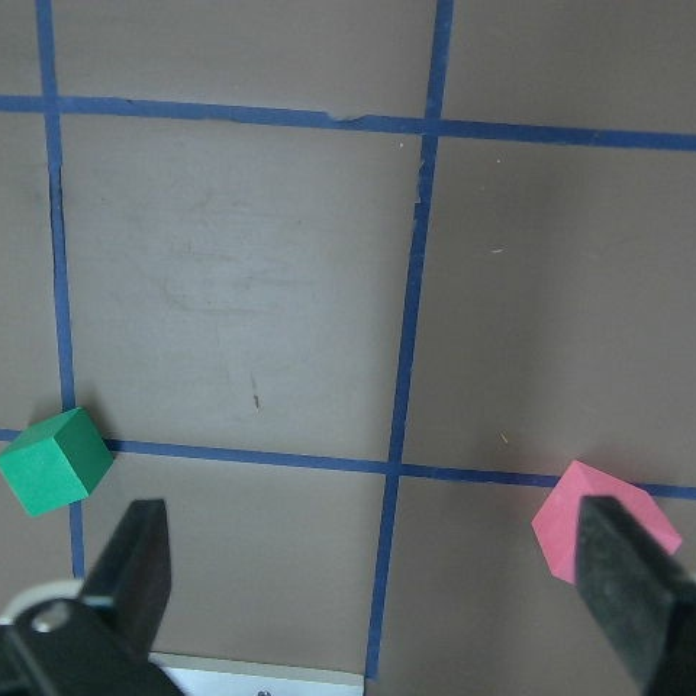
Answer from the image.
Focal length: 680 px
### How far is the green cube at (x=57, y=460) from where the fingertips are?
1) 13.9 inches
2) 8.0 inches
1

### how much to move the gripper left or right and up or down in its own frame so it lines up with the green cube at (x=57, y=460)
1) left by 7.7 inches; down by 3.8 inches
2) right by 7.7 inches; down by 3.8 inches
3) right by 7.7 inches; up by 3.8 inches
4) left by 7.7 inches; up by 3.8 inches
1

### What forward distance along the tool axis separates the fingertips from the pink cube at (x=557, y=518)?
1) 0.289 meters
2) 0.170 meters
1

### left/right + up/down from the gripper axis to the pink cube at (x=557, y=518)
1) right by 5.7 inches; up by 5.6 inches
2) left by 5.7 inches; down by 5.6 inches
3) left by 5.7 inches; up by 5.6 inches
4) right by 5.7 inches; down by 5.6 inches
4

